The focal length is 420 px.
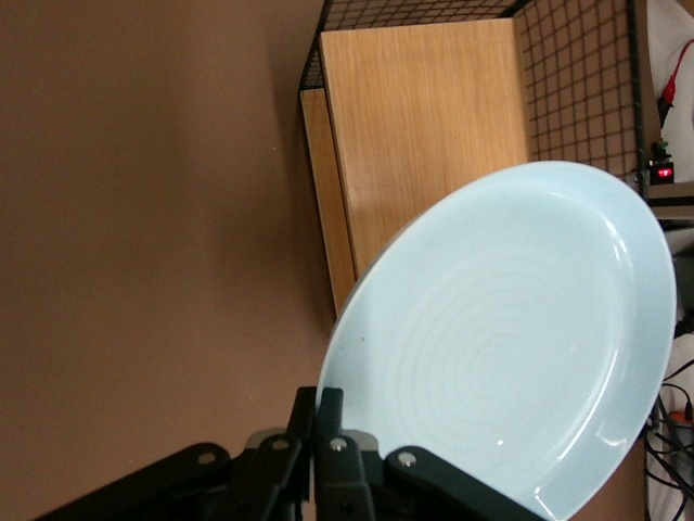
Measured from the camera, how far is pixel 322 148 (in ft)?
1.441

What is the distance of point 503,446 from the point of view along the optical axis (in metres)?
0.206

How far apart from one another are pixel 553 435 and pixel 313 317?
292 mm

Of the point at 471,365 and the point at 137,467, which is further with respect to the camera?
the point at 137,467

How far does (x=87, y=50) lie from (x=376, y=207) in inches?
12.96

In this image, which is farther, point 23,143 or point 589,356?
point 23,143

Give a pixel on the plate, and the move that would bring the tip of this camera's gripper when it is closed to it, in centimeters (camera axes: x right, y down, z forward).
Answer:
[510,347], offset (8.3, -2.1, 2.4)

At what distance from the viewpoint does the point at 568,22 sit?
11.07 inches

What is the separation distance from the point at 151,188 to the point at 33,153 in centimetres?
10.8

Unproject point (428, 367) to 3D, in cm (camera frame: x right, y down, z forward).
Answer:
(3.3, 4.4, 17.6)

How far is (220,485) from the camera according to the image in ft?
0.349

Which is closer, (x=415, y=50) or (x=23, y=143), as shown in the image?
(x=415, y=50)

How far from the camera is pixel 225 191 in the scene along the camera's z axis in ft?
1.428

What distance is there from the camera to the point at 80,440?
0.425 meters

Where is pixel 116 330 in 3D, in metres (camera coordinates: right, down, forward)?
(-0.237, 0.069, 0.423)

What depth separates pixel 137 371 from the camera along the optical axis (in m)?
0.431

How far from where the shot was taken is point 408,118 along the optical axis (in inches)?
11.95

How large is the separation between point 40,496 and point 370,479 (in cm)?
48.2
